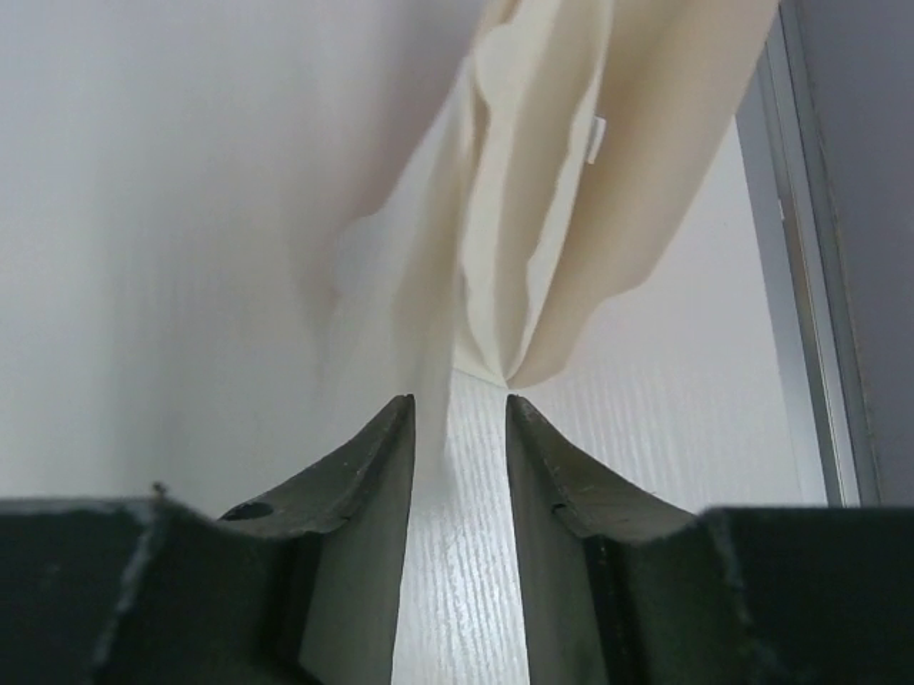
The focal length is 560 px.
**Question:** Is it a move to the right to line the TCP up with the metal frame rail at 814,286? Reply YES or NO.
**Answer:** YES.

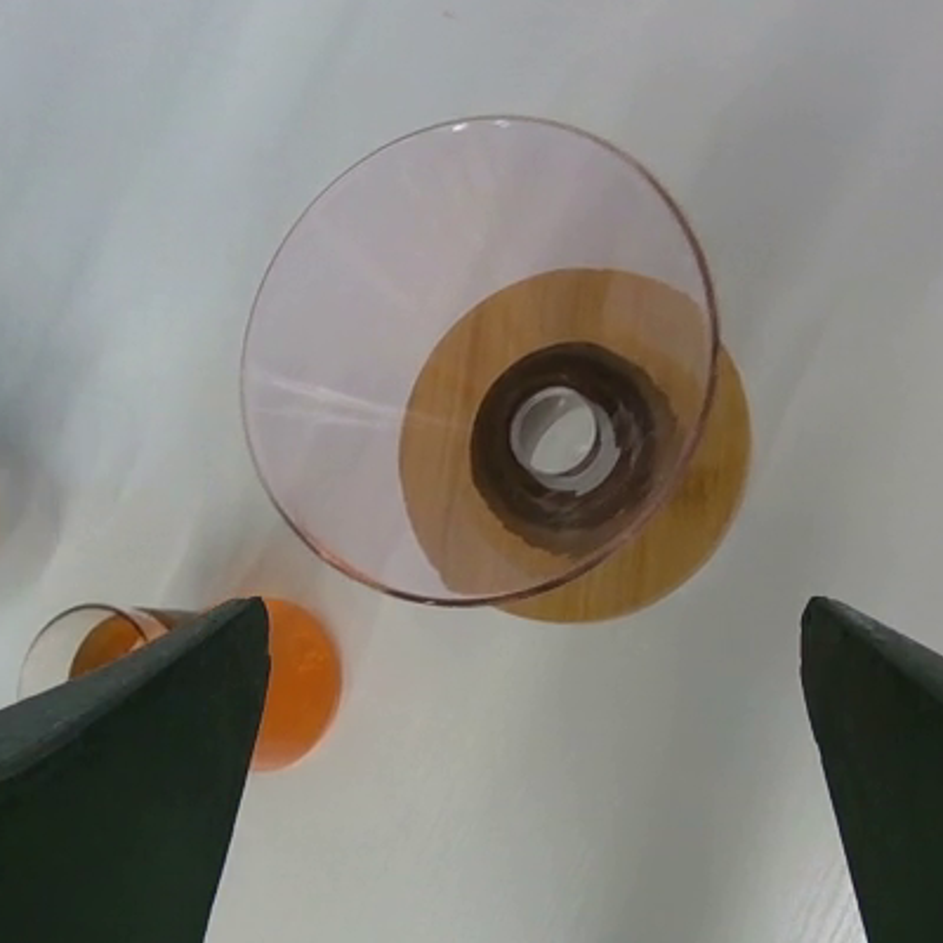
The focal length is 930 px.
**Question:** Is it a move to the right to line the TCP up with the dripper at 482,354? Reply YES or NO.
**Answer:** NO.

